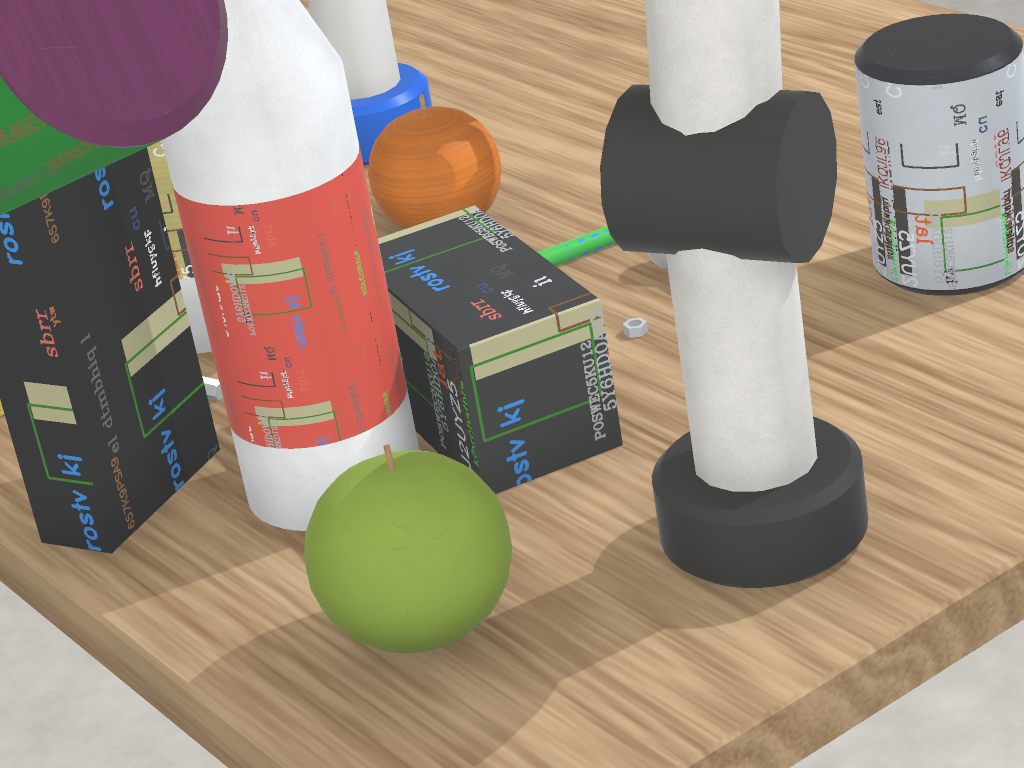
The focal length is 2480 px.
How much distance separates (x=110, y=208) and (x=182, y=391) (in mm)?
97

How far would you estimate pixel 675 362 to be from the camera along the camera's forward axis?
1.110 m

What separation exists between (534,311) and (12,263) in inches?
8.29

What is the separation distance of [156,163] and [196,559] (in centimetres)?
21.3

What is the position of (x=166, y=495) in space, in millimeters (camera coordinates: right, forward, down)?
(-149, 1069, 48)

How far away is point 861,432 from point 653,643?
0.163m

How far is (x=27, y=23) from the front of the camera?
46.0 centimetres

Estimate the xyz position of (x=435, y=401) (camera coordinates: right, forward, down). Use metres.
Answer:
(-0.032, 1.048, 0.007)

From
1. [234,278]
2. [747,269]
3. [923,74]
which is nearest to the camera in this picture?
[747,269]

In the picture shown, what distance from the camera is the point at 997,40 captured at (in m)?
1.092

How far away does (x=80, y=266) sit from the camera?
1001 millimetres

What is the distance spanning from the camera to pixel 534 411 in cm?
102.6

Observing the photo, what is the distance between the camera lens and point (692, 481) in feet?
3.122

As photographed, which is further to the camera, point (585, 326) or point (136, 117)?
point (585, 326)

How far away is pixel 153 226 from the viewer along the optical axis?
1.042 metres

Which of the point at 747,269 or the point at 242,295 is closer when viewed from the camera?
the point at 747,269

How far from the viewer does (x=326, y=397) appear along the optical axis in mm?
1001
